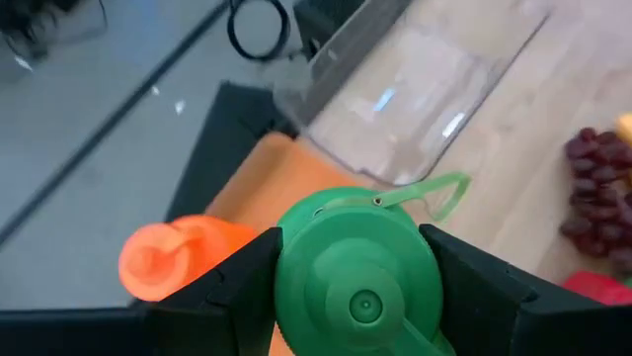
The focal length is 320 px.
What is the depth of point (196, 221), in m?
0.240
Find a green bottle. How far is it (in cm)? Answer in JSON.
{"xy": [358, 290], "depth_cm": 7.4}
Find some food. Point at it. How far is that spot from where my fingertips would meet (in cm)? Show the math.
Where the fingertips would meet: at (348, 237), depth: about 11.0 cm
Food: at (597, 225), depth: about 29.7 cm
Forward = object depth - fingertip depth = 29.7 - 11.0 = 18.7 cm
Right of the fingertips: about 25.3 cm
Down from the fingertips: about 2.3 cm
Total distance = sqrt(forward^2 + right^2 + down^2) = sqrt(18.7^2 + 25.3^2 + 2.3^2) = 31.5 cm
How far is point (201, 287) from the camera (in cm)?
6.5
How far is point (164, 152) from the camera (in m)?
1.399
